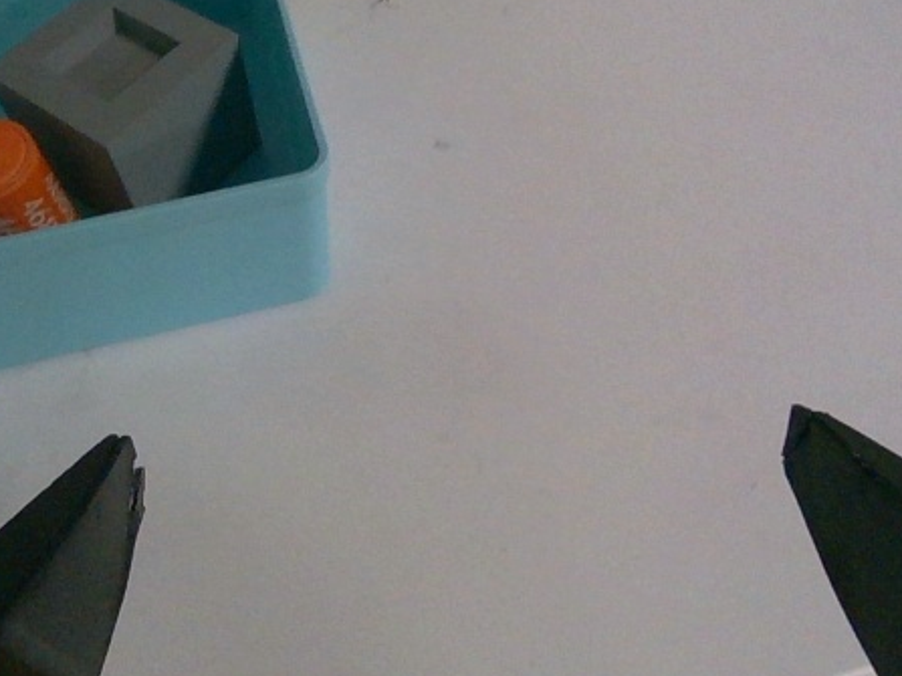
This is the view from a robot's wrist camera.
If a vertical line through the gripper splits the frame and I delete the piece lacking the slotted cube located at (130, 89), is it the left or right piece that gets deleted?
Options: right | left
right
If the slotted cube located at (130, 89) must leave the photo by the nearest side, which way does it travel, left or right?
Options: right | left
left
